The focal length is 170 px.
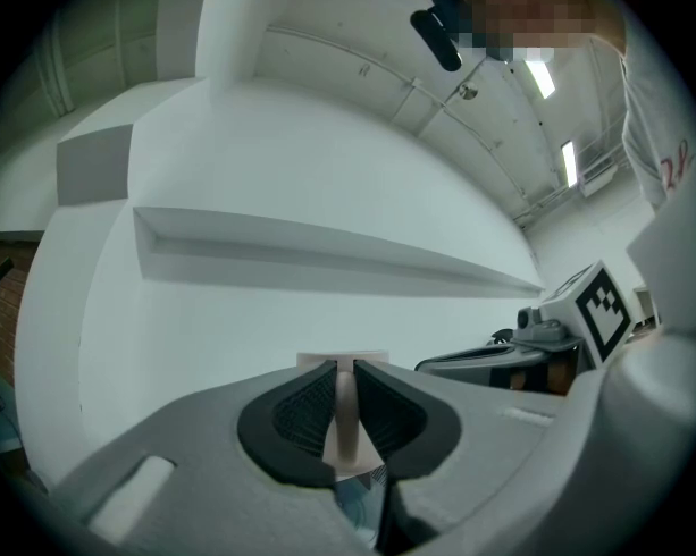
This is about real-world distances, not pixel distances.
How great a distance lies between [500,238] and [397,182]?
1436 mm

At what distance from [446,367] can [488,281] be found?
156.0 centimetres

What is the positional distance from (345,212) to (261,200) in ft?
0.859

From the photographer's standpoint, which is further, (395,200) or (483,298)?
(483,298)

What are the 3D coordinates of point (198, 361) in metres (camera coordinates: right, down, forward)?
(-0.408, 0.229, 0.350)

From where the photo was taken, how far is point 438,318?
0.785 metres

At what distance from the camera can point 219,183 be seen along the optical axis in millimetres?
387

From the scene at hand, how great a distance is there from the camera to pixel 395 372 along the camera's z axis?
0.292 feet

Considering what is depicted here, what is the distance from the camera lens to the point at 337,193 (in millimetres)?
562

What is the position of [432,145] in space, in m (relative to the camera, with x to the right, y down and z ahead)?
(0.999, -1.571, 1.609)

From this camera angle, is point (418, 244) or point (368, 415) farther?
point (418, 244)

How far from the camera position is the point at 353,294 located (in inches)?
24.87

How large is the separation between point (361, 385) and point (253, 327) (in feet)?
1.502

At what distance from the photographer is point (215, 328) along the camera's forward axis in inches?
15.84

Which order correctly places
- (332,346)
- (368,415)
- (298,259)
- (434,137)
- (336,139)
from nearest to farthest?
(368,415)
(332,346)
(298,259)
(336,139)
(434,137)

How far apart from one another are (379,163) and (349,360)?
3.148 feet

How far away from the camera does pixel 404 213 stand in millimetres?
695

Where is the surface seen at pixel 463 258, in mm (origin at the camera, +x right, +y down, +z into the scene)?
(612, -105, 802)

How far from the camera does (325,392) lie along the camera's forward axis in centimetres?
9.2

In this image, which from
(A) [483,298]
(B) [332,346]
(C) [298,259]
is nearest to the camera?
(B) [332,346]

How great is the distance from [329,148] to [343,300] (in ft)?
2.229

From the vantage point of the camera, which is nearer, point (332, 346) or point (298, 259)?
point (332, 346)

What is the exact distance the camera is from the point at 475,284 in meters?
1.082
